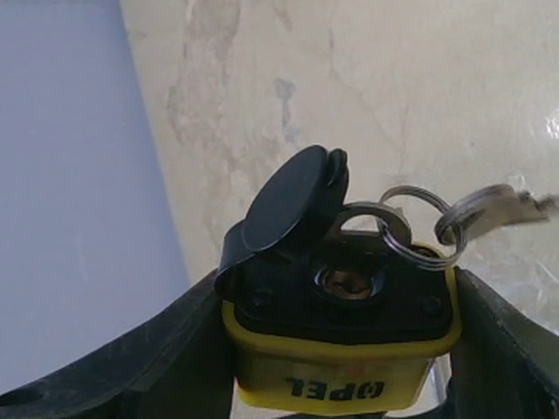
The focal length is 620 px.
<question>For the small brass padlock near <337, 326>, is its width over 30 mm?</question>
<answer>Yes</answer>
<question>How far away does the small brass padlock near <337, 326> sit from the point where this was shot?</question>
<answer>127 mm</answer>
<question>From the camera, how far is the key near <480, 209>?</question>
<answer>149 mm</answer>
